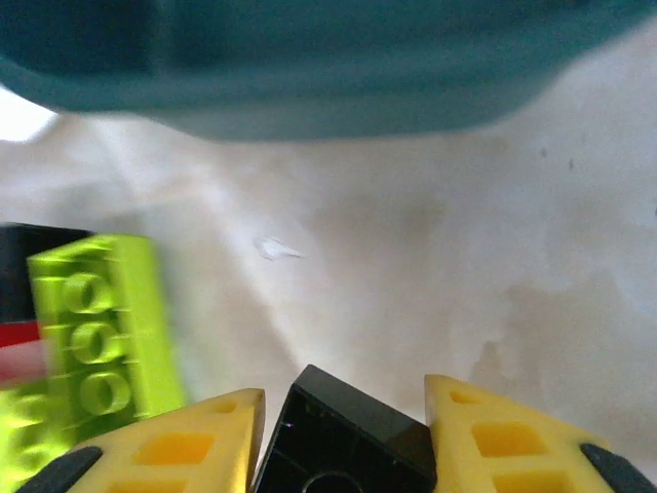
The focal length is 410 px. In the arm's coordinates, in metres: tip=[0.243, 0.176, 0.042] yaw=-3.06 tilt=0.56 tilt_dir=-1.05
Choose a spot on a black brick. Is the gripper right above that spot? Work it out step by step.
Black brick: pixel (339, 421)
Spot straight below the gripper: (331, 403)
Gap right in the image ≈ 0.006 m
Gap up in the image ≈ 0.003 m
Image right, in the arm's axes = (cos(yaw), sin(yaw)) = (cos(-3.06), sin(-3.06)) = (-0.997, -0.082)
Image up, in the arm's axes = (-sin(yaw), cos(yaw)) = (0.082, -0.997)
Move = gap right · image right + gap up · image up = 0.006 · (-0.997, -0.082) + 0.003 · (0.082, -0.997) = (-0.006, -0.003) m
New position = tip + move = (0.243, 0.176) + (-0.006, -0.003) = (0.237, 0.173) m
Distance to move = √((-0.006)² + (-0.003)²) = 0.007 m
Lined up (within 0.02 m)? 0.007 < 0.02, so yes
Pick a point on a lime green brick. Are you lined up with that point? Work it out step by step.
Lime green brick: pixel (98, 329)
Spot straight below the gripper: (331, 403)
Gap right in the image ≈ -0.079 m
Gap up in the image ≈ 0.013 m
Image right, in the arm's axes = (cos(yaw), sin(yaw)) = (cos(-3.06), sin(-3.06)) = (-0.997, -0.082)
Image up, in the arm's axes = (-sin(yaw), cos(yaw)) = (0.082, -0.997)
Move = gap right · image right + gap up · image up = -0.079 · (-0.997, -0.082) + 0.013 · (0.082, -0.997) = (0.080, -0.006) m
New position = tip + move = (0.243, 0.176) + (0.080, -0.006) = (0.323, 0.170) m
Distance to move = √(0.080² + (-0.006)²) = 0.080 m
Lined up (within 0.02 m)? 0.080 ≥ 0.02, so no
